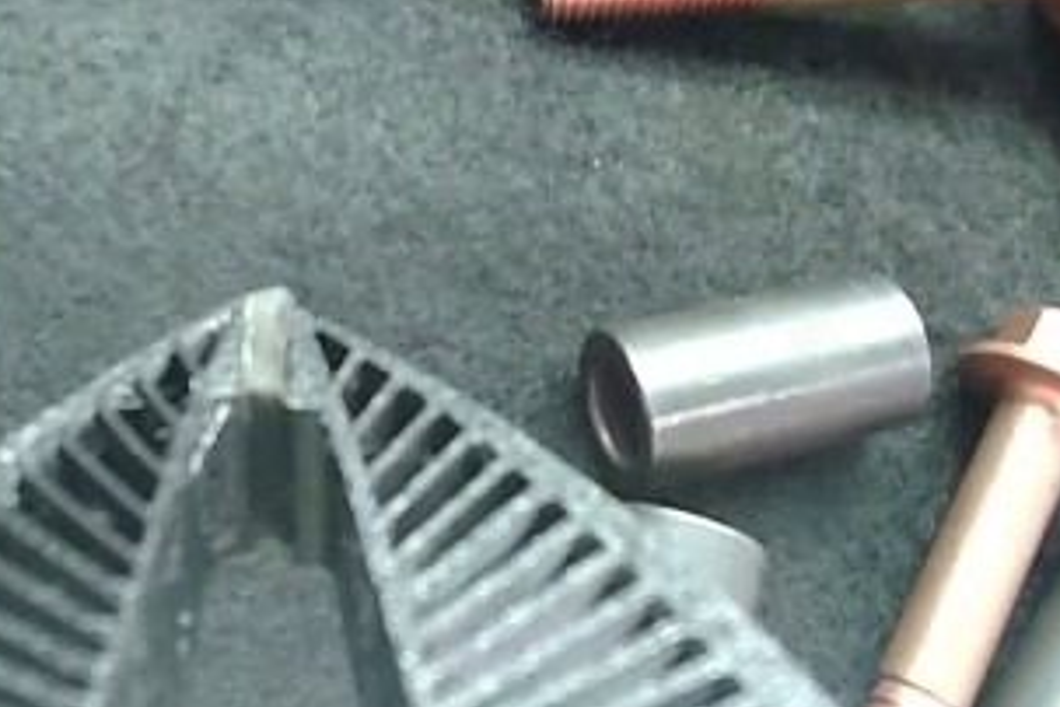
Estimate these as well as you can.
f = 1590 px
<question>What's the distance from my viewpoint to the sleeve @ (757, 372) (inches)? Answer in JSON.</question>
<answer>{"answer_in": 6.4}</answer>
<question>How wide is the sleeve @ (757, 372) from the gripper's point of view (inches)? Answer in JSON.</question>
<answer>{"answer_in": 0.7}</answer>
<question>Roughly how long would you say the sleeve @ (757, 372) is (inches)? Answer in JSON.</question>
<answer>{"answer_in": 1.4}</answer>
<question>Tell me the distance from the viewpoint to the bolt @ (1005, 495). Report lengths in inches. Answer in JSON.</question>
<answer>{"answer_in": 6.7}</answer>
